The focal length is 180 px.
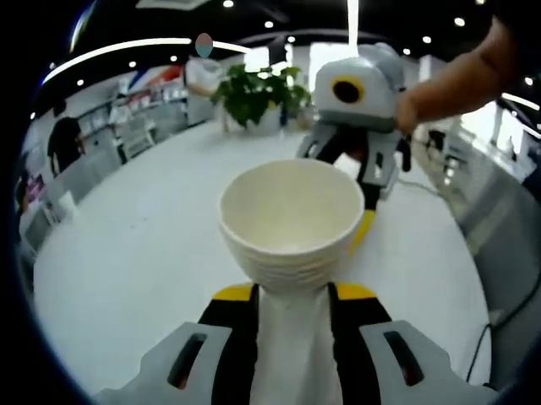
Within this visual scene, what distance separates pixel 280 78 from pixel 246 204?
0.595m

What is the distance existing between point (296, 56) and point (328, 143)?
5.737 meters

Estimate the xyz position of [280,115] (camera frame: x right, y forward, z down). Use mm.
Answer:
(-33, 656, -370)

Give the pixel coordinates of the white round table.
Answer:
(127,261)

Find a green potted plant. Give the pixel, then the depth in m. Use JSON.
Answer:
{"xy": [256, 89], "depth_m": 0.496}

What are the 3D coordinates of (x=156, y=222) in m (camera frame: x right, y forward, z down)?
(-0.241, 0.264, 0.027)

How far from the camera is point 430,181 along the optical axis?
37.3 cm

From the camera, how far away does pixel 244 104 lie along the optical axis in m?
0.545

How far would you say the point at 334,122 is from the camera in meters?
0.177

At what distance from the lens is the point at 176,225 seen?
0.259 metres

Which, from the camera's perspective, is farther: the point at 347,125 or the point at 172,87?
the point at 172,87

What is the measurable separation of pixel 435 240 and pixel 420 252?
0.051 m

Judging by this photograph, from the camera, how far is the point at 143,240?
228mm

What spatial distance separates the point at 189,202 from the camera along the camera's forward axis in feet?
1.015

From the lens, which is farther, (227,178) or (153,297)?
(227,178)

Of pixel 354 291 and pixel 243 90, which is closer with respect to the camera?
pixel 354 291

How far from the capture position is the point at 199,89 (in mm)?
950

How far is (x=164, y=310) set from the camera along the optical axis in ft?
0.475

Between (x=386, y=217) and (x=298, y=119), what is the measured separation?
559 millimetres
